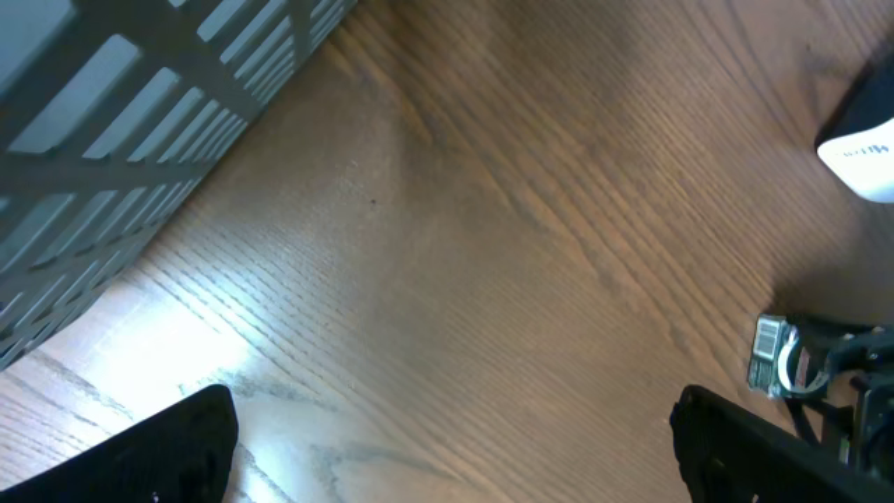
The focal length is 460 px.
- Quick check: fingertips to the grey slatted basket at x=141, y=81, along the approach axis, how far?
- 4.8 centimetres
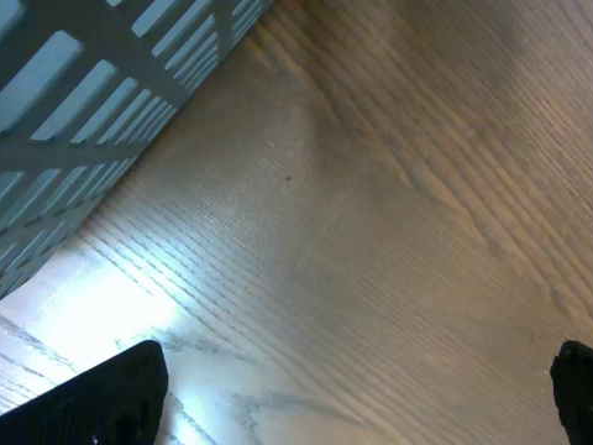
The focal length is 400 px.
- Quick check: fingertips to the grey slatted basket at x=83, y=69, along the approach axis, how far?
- 4.7 centimetres
